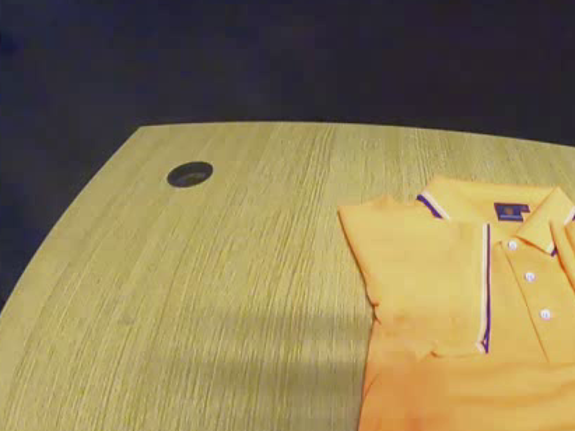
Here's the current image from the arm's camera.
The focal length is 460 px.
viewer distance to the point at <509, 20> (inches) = 18
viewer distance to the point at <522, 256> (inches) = 14
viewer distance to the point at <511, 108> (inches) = 22
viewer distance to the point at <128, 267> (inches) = 17
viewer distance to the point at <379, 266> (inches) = 15
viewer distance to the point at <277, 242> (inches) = 17
